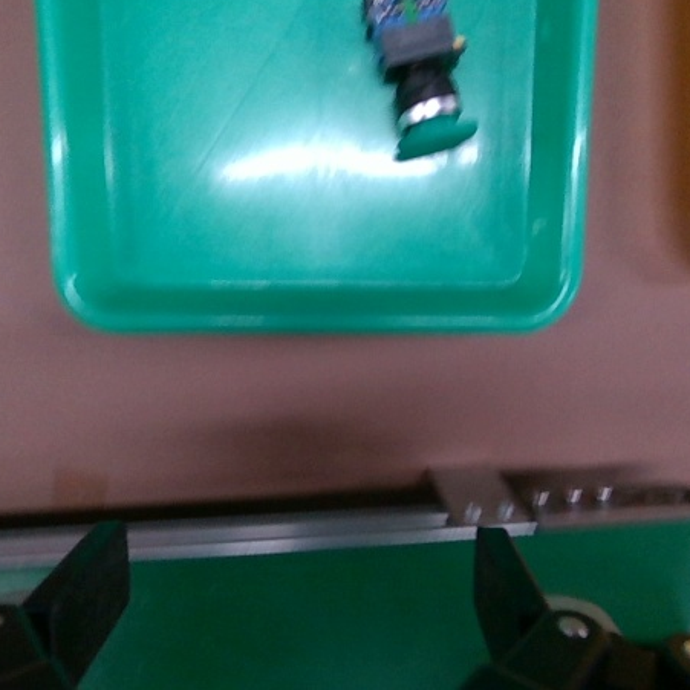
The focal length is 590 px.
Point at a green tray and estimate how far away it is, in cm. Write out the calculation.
Location: (158, 184)
Edge pixels: (45, 144), (586, 144)
Size in pixels = 586 − 45 = 541 px
Actual size ≈ 24.9 cm
Depth = focal length × actual size / size in pixels = 590 × 24.9 / 541 = 27.2 cm
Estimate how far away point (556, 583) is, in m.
0.261
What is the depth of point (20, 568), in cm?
25.5
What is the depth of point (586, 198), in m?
0.301
